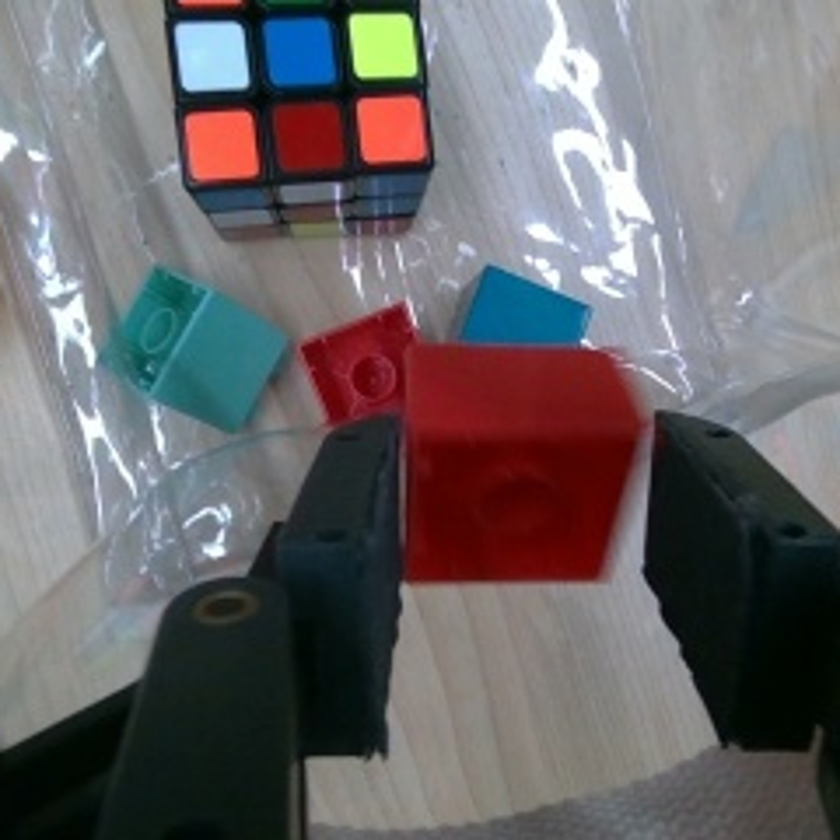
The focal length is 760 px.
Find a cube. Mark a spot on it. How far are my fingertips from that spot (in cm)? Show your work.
Where the fingertips would meet: pixel (525, 464), depth: about 11.2 cm
Cube: pixel (194, 348), depth: about 19.2 cm
Ahead = object depth - fingertip depth = 19.2 - 11.2 = 8.0 cm
Right of the fingertips: about -7.7 cm
Down from the fingertips: about -2.5 cm
Total distance = sqrt(ahead^2 + right^2 + down^2) = sqrt(8.0^2 + (-7.7)^2 + (-2.5)^2) = 11.4 cm
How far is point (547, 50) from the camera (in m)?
0.234
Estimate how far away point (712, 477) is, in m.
0.083
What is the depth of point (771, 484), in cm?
8.1
